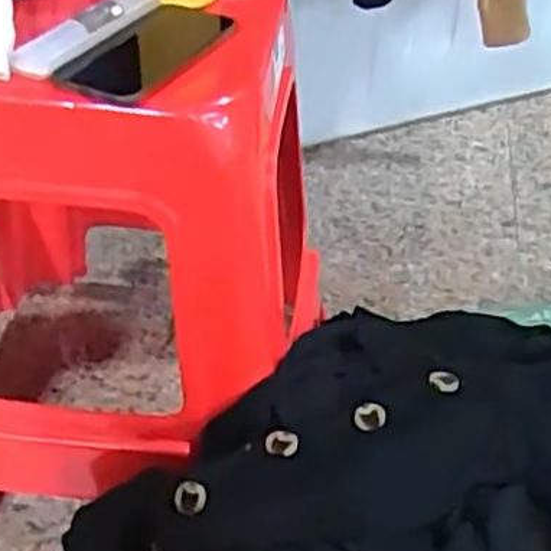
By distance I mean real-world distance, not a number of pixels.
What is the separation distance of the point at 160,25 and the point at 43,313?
527 mm

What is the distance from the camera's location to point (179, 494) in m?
0.746

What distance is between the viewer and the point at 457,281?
4.057 ft

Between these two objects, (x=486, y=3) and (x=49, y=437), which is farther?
(x=486, y=3)

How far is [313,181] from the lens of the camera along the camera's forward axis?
4.486 feet

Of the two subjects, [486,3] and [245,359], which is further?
[486,3]

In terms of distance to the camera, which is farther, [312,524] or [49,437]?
[49,437]

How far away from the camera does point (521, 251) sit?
4.177 feet

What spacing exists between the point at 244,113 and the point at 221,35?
88 millimetres

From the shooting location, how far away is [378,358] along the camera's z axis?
87.6 centimetres

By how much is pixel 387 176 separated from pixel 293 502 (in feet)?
2.522

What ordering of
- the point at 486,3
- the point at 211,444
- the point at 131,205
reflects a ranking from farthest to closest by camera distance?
the point at 486,3
the point at 211,444
the point at 131,205

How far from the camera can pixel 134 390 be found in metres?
1.093

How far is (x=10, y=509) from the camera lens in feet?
3.124

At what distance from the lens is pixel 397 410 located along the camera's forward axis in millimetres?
790

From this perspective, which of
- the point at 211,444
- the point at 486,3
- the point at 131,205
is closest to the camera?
the point at 131,205

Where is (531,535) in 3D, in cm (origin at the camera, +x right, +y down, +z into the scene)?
(19.7, 19.9, 69.4)

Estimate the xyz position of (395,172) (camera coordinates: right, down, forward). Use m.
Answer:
(0.190, -0.163, 1.407)

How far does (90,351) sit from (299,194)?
36.5cm

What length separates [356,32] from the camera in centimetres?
121.7

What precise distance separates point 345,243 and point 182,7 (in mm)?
568

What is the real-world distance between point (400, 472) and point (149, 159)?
1.061ft

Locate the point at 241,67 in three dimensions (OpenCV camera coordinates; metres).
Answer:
(-0.026, -0.163, 0.700)
